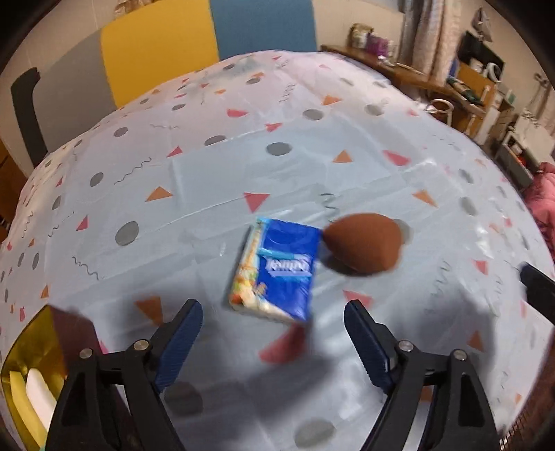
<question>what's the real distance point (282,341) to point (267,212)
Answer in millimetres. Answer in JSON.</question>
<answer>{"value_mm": 116}</answer>
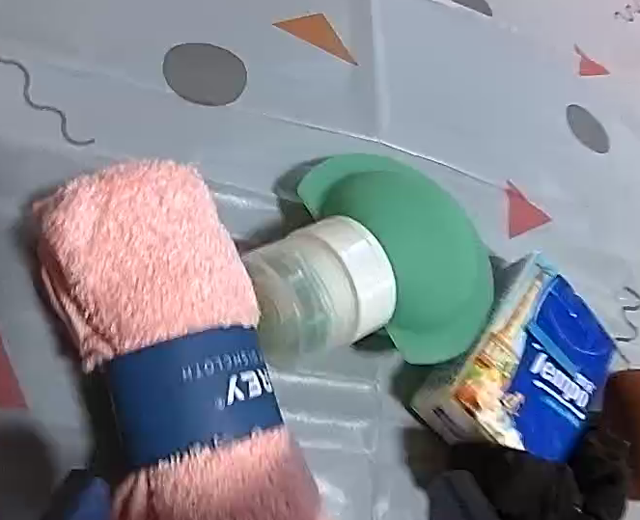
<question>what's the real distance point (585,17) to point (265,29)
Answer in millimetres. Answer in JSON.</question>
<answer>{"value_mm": 229}</answer>
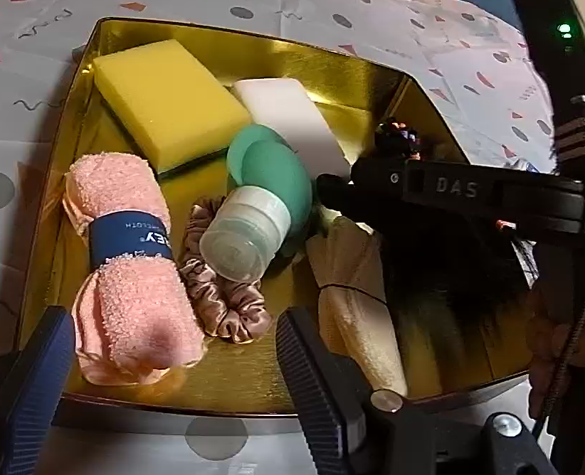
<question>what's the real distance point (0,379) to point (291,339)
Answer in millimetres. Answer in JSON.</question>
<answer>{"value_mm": 69}</answer>
